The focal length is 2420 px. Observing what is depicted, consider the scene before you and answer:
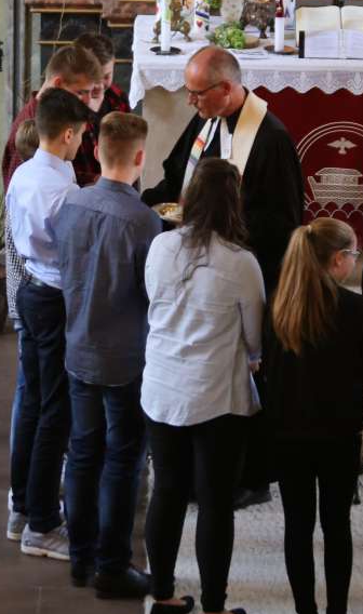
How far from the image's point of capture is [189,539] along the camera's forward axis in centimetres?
917

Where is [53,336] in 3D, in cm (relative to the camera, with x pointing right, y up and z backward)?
(-45, -11, -856)

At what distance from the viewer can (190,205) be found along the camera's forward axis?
735 centimetres

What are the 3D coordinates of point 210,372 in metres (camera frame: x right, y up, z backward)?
(0.09, -0.20, -7.32)

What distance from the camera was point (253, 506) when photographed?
32.0ft

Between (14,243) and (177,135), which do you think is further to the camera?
(177,135)

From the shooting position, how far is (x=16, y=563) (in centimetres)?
883

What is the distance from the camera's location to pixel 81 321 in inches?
315

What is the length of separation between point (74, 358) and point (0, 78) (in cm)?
972

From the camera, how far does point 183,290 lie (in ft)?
23.9

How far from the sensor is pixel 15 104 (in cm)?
1744

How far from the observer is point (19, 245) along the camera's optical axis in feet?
28.2

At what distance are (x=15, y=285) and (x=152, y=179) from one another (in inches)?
161

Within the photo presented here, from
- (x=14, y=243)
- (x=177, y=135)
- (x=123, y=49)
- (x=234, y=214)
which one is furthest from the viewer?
(x=123, y=49)

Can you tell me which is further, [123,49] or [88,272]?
[123,49]

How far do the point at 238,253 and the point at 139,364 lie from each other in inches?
34.5

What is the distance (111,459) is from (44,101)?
1.27 meters

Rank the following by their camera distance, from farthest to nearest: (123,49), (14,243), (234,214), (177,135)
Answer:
1. (123,49)
2. (177,135)
3. (14,243)
4. (234,214)

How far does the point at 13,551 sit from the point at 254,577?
96cm

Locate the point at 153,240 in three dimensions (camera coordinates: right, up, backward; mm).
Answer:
(-85, 206, -7496)

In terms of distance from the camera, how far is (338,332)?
7.14 m

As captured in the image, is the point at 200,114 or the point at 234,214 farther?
the point at 200,114

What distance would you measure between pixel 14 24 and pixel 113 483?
9.60 meters
